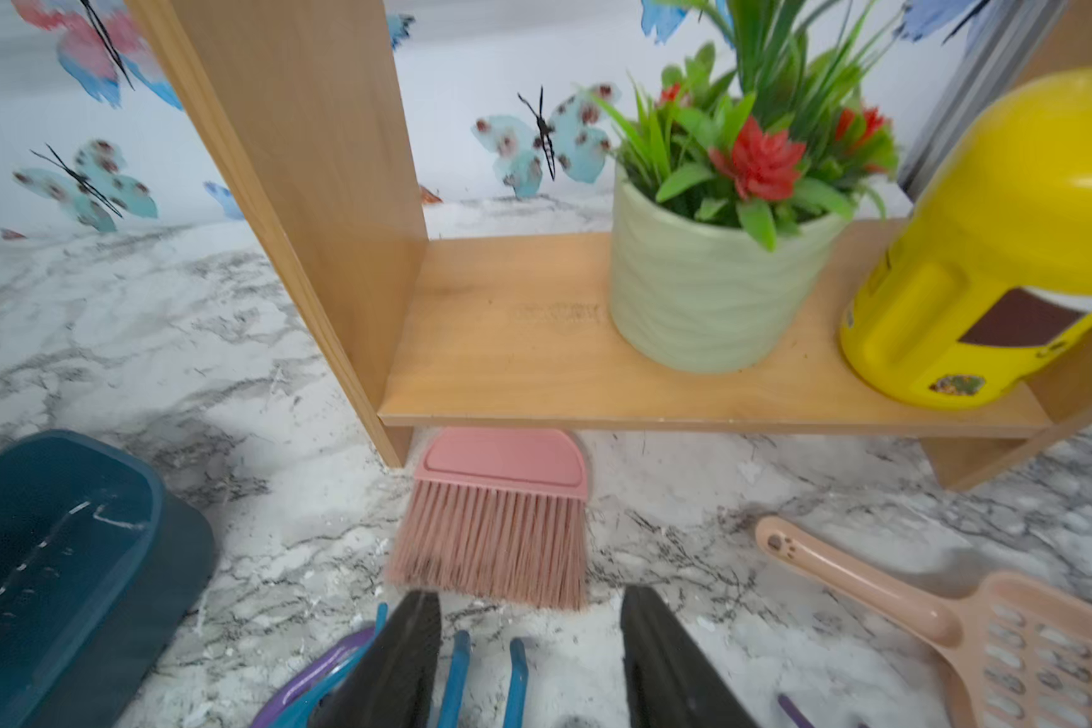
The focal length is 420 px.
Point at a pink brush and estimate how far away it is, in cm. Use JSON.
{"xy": [499, 524], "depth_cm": 27.0}
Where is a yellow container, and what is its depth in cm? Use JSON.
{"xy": [990, 261], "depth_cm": 15.4}
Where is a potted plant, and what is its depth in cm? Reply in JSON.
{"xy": [709, 282], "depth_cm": 18.4}
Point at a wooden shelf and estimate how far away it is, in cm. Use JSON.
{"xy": [532, 366], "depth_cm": 25.4}
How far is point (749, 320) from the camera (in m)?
0.20
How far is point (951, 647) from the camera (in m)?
0.20
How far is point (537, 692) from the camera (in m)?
0.23
